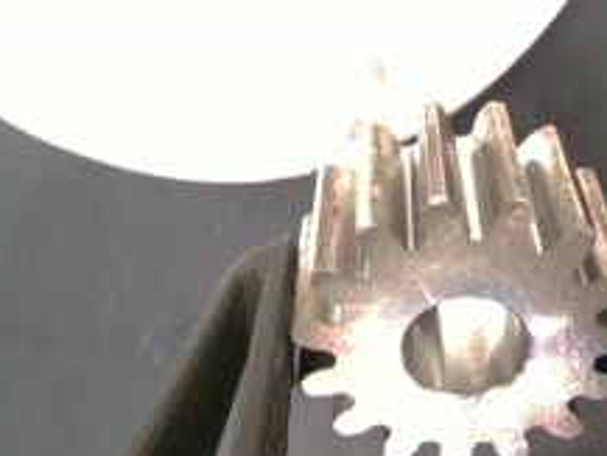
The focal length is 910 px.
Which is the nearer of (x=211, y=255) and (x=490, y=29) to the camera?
(x=490, y=29)

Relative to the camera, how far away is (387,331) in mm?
106

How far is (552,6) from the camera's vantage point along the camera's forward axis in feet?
0.536

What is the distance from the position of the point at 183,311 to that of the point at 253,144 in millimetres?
45

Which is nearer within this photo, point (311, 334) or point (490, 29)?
point (311, 334)

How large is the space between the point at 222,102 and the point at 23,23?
0.119 ft

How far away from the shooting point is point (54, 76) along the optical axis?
0.169 meters

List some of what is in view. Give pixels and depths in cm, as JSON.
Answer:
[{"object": "white round plate", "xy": [320, 37], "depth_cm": 16.6}, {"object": "smaller gear", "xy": [446, 241], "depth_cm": 10.0}]

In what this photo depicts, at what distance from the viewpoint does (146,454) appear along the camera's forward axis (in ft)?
0.282

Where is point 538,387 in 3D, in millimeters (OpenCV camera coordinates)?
(29, 20, 109)

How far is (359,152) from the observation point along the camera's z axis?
0.404 feet

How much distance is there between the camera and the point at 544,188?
10.9 cm

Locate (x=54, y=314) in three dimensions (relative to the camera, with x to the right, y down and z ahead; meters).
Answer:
(-0.053, 0.019, 0.199)

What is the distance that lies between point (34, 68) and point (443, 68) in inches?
2.88

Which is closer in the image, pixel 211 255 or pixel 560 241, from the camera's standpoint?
pixel 560 241

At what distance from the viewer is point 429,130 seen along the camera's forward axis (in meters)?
0.114

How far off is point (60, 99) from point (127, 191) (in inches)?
0.92

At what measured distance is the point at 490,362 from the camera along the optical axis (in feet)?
0.366
